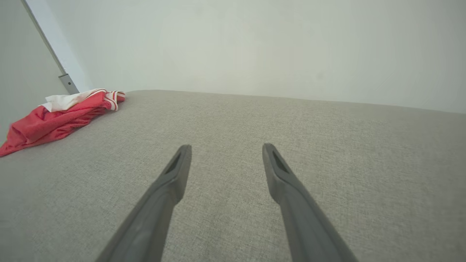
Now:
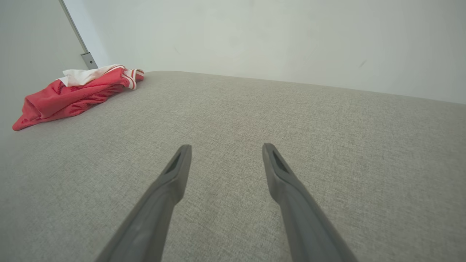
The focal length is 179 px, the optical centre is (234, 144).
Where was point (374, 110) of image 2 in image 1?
[320, 118]
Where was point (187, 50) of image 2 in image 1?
[165, 69]
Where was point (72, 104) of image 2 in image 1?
[57, 129]
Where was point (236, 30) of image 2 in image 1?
[208, 50]
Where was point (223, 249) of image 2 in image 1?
[197, 237]
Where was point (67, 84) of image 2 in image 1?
[50, 110]
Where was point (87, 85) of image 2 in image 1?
[70, 109]
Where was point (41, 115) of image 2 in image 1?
[27, 141]
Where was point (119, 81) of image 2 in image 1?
[101, 104]
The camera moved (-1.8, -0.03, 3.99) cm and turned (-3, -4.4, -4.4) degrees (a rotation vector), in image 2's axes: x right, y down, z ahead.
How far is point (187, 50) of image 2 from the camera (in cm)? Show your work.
In image 1: (165, 69)
Lens distortion: small
Corrected for the turn = (165, 69) rotated by (3, 4.4, 4.4) degrees = (185, 55)
Disparity in y = 55 - 50 = 5 px, too small to triangulate
Depth by eye: about 61.2 cm
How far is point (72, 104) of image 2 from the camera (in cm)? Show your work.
In image 1: (57, 129)
Lens distortion: too large to triangulate
Depth by eye: about 29.8 cm
